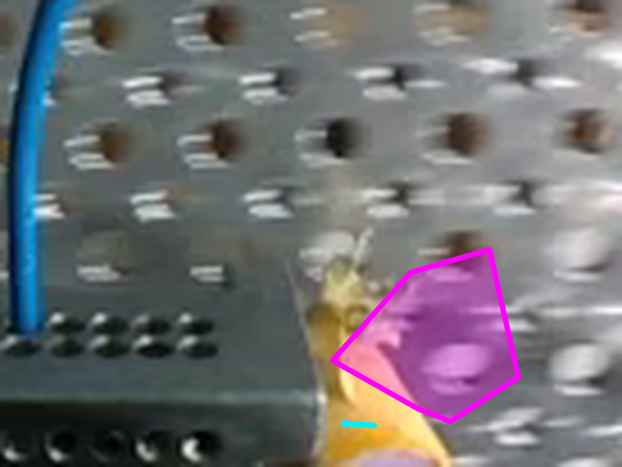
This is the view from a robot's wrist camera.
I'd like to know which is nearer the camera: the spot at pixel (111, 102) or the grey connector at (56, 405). the grey connector at (56, 405)
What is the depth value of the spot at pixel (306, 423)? approximately 116 mm
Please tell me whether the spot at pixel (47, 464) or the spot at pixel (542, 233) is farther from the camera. the spot at pixel (542, 233)
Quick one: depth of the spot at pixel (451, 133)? approximately 237 mm
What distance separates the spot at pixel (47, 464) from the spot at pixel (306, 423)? approximately 22 mm
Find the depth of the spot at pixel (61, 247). approximately 239 mm
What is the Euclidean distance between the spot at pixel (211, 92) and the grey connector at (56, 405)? approximately 130 mm
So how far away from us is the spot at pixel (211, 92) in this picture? approximately 235 mm
